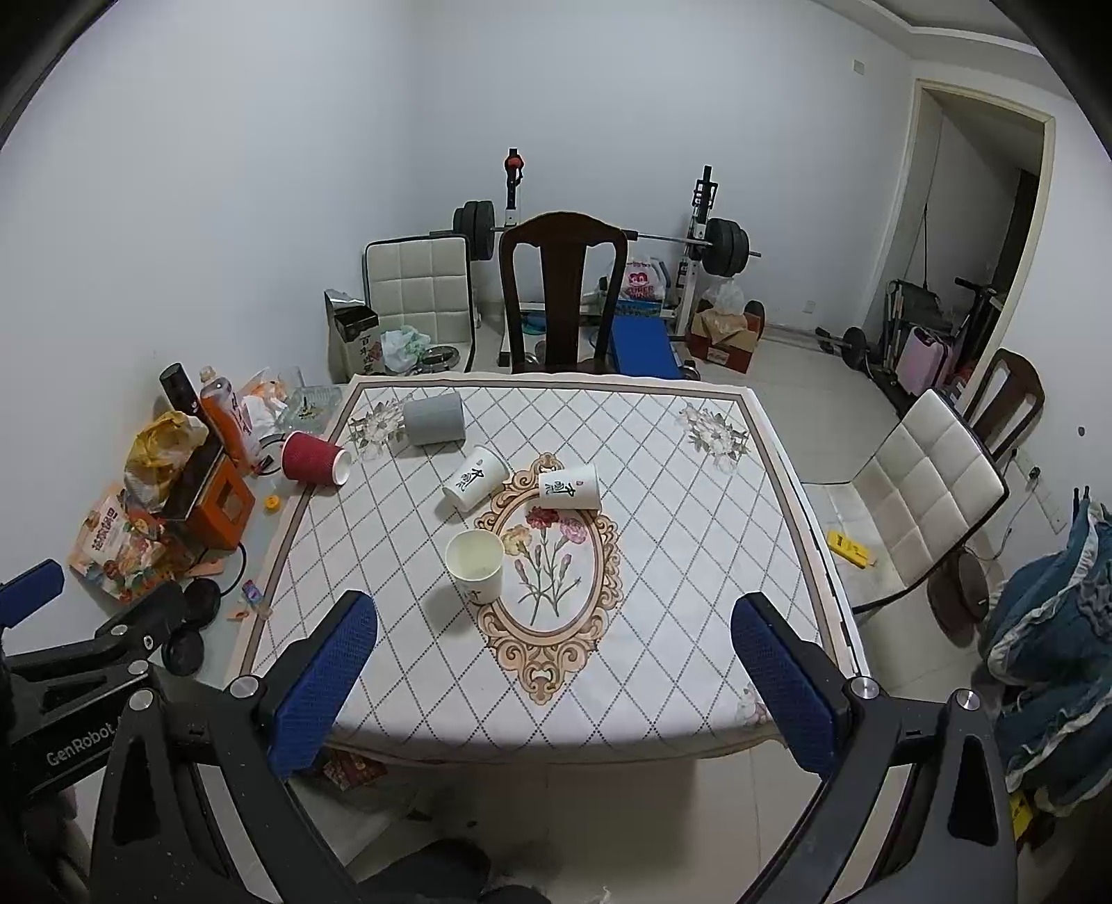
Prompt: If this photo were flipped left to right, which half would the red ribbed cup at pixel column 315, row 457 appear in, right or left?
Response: Right.

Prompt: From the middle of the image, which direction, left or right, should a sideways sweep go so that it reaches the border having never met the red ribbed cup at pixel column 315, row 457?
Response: Right.

